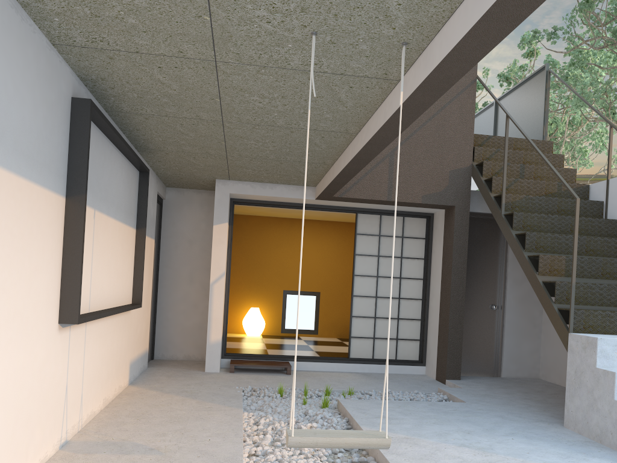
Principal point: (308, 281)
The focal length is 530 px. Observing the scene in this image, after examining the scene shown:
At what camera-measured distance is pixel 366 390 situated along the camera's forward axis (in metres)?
5.47

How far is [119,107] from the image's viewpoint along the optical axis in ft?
11.9

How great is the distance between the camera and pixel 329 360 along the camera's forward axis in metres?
6.56

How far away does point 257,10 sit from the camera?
7.29 feet

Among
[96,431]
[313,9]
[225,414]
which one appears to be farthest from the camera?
[225,414]

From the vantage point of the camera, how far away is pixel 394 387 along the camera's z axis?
5.73m

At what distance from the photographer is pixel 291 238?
9308 millimetres

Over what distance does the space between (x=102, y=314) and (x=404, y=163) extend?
378 centimetres

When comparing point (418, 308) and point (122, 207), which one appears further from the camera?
point (418, 308)

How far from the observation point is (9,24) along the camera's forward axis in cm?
220

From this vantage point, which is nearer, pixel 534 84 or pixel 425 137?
pixel 425 137

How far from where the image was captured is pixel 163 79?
10.1ft

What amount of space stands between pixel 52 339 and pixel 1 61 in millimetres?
1438

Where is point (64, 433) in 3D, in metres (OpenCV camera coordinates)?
(-1.48, 0.92, 3.22)

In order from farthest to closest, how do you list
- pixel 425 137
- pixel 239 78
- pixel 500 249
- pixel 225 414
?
pixel 500 249 → pixel 425 137 → pixel 225 414 → pixel 239 78

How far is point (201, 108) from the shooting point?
355cm

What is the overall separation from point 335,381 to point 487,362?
6.65ft

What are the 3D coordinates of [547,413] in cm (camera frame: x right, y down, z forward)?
(205, 113, 456)

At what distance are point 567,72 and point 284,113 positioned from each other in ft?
26.3

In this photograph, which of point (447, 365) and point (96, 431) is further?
point (447, 365)

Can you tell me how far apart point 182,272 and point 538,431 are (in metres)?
4.53

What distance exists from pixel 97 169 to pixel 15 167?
1.24 metres

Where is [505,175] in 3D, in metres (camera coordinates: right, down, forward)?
(1.97, -1.07, 5.32)
